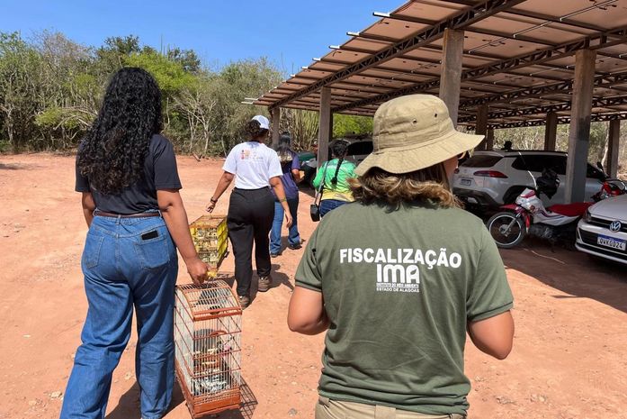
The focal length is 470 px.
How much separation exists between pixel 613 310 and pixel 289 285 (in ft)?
12.0

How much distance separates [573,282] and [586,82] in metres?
5.01

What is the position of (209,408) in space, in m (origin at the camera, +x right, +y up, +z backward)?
(-0.61, -1.16, -2.74)

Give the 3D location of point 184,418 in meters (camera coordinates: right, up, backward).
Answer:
(-0.81, -1.32, -2.95)

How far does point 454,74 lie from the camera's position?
8.36 m

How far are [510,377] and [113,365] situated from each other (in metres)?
2.90

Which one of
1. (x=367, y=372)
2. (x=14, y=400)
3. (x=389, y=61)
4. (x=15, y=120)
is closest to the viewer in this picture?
(x=367, y=372)

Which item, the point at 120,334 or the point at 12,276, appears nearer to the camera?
the point at 120,334

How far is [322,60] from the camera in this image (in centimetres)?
1180

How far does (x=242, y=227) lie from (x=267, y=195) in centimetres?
40

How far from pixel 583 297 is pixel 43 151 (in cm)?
2742

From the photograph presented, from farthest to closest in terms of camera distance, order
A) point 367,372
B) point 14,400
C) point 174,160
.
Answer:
point 14,400
point 174,160
point 367,372

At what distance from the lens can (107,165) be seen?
2410 millimetres

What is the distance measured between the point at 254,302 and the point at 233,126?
24.8 meters

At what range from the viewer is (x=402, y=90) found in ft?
52.3

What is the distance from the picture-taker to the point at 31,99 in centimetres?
2531

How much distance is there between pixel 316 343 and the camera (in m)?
4.16

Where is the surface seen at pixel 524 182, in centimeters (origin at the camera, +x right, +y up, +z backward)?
(446, 57, -987)

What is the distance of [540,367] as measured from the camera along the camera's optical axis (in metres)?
3.85

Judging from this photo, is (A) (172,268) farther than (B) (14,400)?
No

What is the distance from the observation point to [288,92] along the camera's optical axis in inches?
697

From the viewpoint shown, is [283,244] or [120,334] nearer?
[120,334]

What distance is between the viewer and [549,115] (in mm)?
19594
